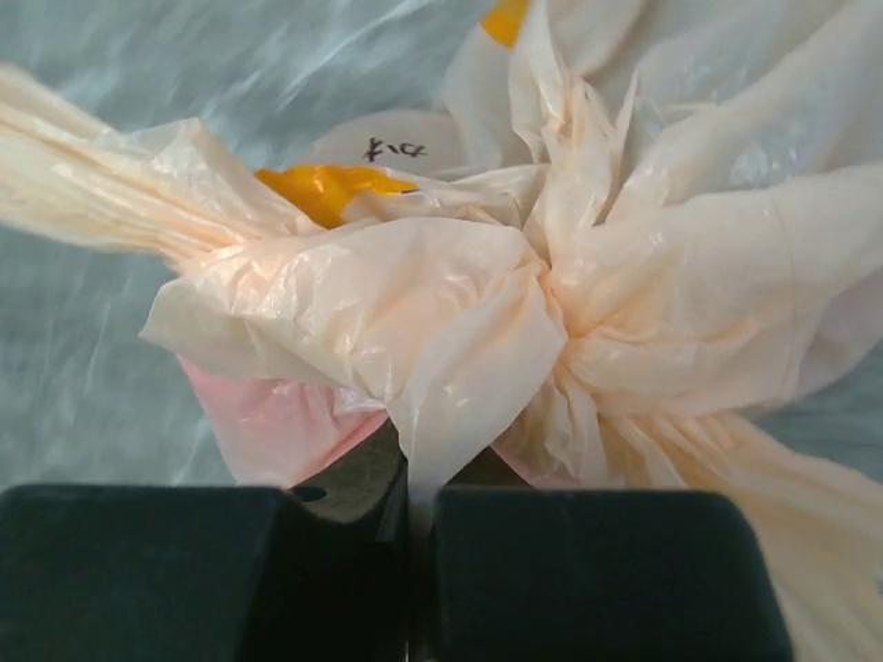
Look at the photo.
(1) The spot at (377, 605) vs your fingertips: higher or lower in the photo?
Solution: Lower
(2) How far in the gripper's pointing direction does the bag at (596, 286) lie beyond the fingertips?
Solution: ~3.4 centimeters
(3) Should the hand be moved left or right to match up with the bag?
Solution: Right
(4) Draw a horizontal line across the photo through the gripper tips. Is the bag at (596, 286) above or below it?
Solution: Above
